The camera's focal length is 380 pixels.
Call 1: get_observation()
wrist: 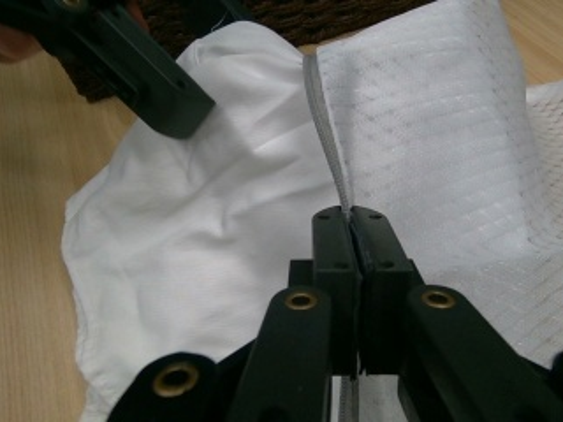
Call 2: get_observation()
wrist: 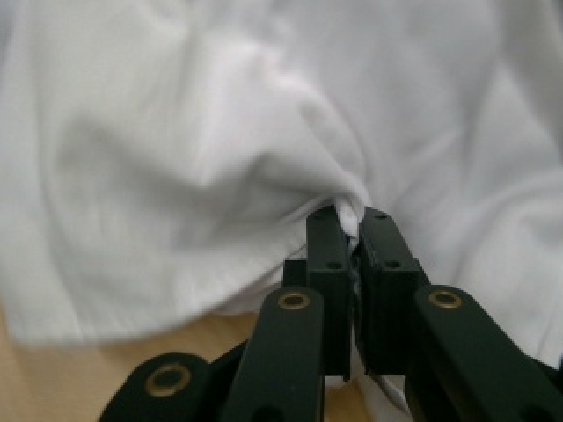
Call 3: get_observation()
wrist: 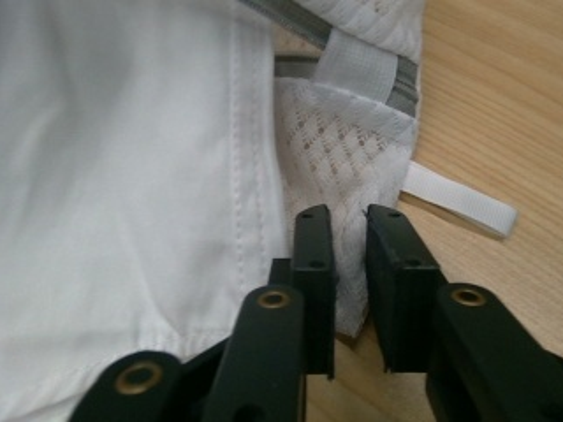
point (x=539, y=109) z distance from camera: 5.2in.
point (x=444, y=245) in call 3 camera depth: 4.5in.
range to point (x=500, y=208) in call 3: 4.5in.
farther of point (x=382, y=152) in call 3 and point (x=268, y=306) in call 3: Point (x=382, y=152) in call 3.
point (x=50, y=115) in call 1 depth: 11.7in.
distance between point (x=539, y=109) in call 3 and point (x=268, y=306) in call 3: 5.1in.
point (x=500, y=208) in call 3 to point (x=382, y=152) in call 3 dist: 1.6in.
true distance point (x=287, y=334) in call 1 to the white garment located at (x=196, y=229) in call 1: 6.9in.
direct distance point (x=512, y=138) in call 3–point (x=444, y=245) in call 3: 2.0in.
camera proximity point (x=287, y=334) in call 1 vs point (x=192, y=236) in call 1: Point (x=287, y=334) in call 1.
